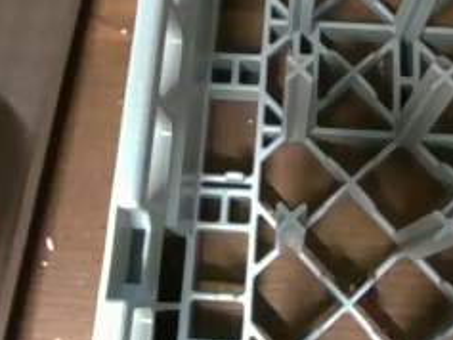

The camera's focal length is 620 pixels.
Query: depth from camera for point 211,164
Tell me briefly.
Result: Depth: 30.8 centimetres.
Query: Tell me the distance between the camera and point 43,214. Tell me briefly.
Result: Close to 31.5 centimetres.
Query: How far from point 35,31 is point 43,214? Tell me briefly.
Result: approx 9.7 centimetres
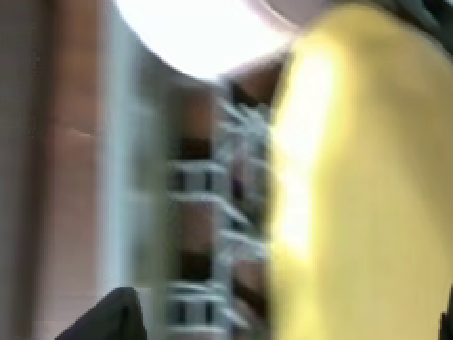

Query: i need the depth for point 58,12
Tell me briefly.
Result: I'd estimate 35.1 centimetres.
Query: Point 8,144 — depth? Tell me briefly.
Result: Estimated at 34.9 centimetres.
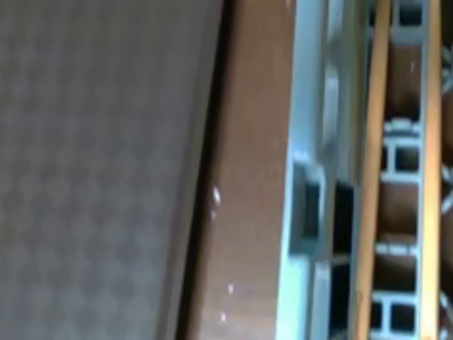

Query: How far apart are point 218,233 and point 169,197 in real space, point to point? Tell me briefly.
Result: The distance is about 3.1 centimetres.
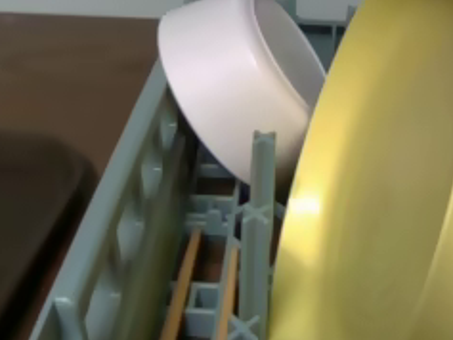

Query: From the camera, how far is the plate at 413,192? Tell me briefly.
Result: Estimated at 24.0 centimetres.
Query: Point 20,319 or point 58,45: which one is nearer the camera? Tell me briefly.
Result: Point 20,319, I think.
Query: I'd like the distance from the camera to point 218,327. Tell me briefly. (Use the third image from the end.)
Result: Around 33.5 centimetres.
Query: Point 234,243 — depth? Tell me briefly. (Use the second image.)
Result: It's about 33.6 centimetres away.
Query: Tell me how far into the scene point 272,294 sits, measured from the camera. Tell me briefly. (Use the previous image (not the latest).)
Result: 29.5 centimetres, roughly.
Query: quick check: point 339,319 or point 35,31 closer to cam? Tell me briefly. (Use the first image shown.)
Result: point 339,319
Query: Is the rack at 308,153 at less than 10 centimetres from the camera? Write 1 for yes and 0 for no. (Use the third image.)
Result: 0
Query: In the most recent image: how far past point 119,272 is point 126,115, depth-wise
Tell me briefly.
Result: By about 22.3 centimetres.
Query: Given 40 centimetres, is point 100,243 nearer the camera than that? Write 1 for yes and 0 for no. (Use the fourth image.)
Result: 1
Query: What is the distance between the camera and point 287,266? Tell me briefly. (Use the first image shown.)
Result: Close to 29.4 centimetres.
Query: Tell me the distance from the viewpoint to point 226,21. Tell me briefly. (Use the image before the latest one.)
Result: It's 31.7 centimetres away.
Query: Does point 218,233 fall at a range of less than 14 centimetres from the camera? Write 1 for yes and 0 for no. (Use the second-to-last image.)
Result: 0
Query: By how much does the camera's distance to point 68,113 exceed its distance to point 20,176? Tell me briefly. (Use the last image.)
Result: Point 68,113 sits 6.4 centimetres further back.
